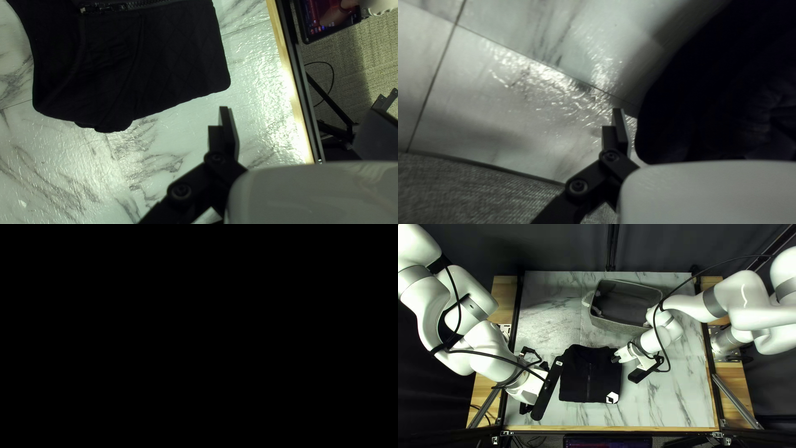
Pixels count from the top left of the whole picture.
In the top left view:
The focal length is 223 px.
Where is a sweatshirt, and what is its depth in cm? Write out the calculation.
Pixel: (174, 54)
Edges: (33, 66), (227, 66)
Size in pixels = 227 − 33 = 194 px
Real size ≈ 27.8 cm
Distance from the camera = focal length × real size / size in pixels = 223 × 27.8 / 194 = 32.0 cm
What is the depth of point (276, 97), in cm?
38.0
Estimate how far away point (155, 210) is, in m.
0.087
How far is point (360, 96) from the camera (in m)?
1.359
